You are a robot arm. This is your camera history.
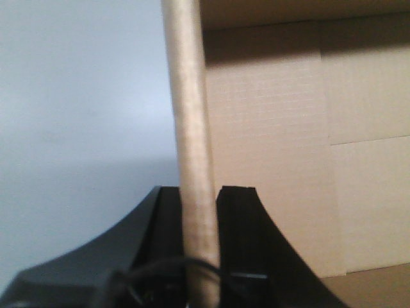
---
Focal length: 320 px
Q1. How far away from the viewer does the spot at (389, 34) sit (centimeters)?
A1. 32.6

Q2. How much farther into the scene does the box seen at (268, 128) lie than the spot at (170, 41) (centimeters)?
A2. 22.1

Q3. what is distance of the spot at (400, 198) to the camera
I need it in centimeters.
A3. 31.7

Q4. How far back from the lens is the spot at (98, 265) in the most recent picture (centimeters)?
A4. 6.5

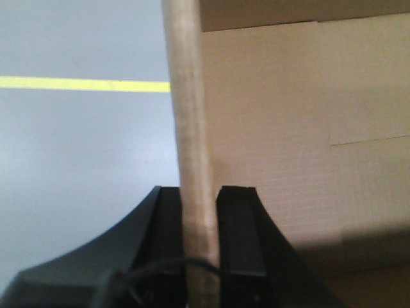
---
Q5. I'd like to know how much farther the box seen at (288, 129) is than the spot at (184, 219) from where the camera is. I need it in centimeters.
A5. 22.4

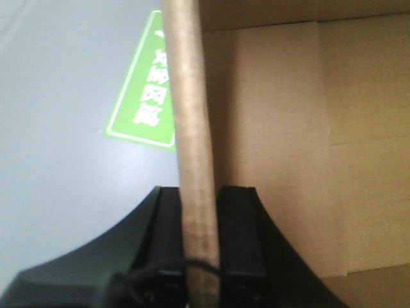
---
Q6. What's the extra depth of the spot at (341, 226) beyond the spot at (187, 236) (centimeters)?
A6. 22.0

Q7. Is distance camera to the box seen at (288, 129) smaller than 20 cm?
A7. nope

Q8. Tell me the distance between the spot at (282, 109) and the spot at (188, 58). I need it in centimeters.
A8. 23.4

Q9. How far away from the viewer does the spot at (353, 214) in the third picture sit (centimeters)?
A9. 31.2

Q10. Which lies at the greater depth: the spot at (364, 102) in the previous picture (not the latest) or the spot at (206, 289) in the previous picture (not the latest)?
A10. spot at (364, 102) in the previous picture (not the latest)

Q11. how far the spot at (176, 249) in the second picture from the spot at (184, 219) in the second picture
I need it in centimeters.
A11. 0.8

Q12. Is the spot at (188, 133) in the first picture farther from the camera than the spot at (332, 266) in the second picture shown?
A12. nope

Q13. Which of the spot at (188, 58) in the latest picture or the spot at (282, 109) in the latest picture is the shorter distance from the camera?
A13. spot at (188, 58) in the latest picture

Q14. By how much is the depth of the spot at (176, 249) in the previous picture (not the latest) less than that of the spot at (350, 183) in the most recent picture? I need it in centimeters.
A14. 23.5

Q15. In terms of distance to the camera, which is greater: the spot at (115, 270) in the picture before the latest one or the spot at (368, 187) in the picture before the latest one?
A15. spot at (368, 187) in the picture before the latest one

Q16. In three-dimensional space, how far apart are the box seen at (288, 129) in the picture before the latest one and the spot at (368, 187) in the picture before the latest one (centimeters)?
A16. 9.8

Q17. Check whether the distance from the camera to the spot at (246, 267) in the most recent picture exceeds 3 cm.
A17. yep

